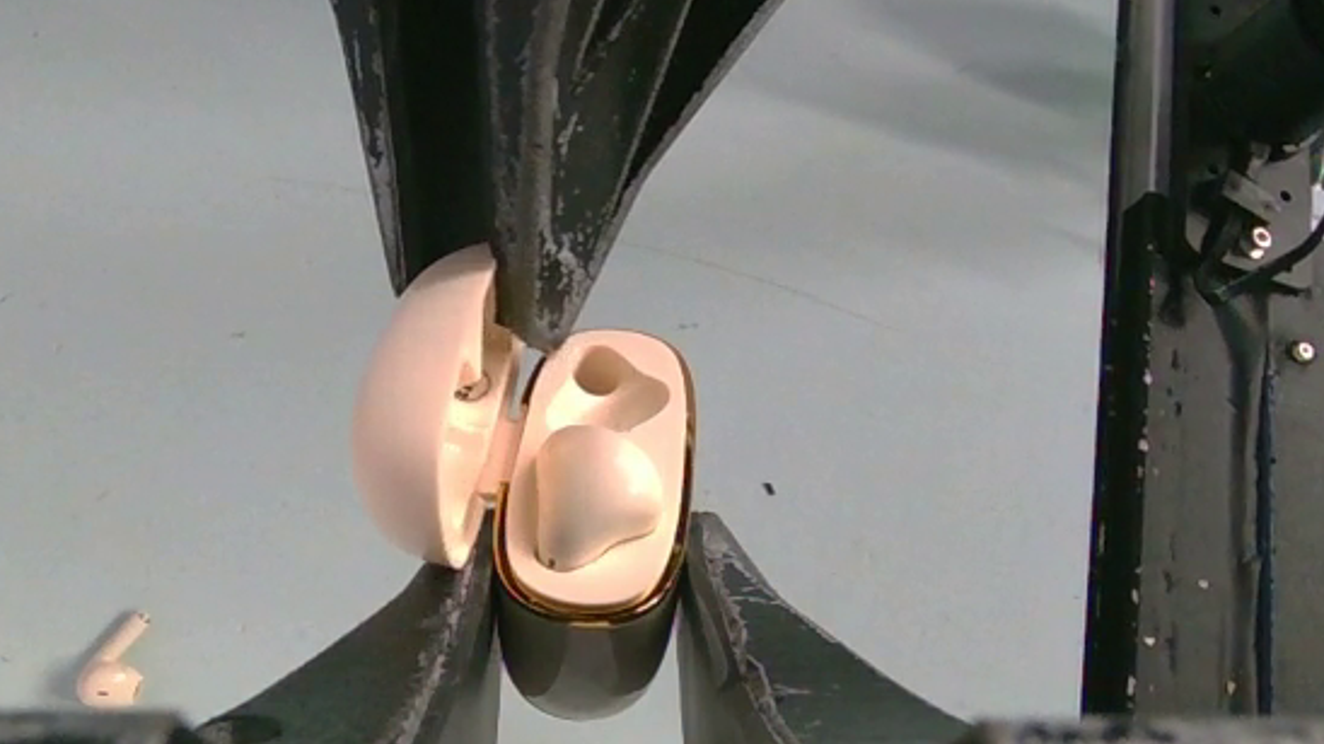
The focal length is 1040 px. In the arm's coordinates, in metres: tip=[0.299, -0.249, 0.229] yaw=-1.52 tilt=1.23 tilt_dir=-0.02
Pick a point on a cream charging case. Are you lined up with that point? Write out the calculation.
Cream charging case: at (556, 460)
Spot straight below the gripper: (600, 540)
Error right in the picture ≈ -0.011 m
Error up in the picture ≈ 0.002 m
Picture right, in the arm's axes = (cos(yaw), sin(yaw)) = (cos(-1.52), sin(-1.52)) = (0.051, -0.999)
Picture up, in the arm's axes = (-sin(yaw), cos(yaw)) = (0.999, 0.051)
Move = error right × picture right + error up × picture up = -0.011 × (0.051, -0.999) + 0.002 × (0.999, 0.051) = (0.001, 0.011) m
Target = tip + move = (0.299, -0.249) + (0.001, 0.011) = (0.300, -0.238) m
Length of the move = √(0.001² + 0.011²) = 0.011 m
Lined up (within 0.02 m)? 0.011 < 0.02, so yes
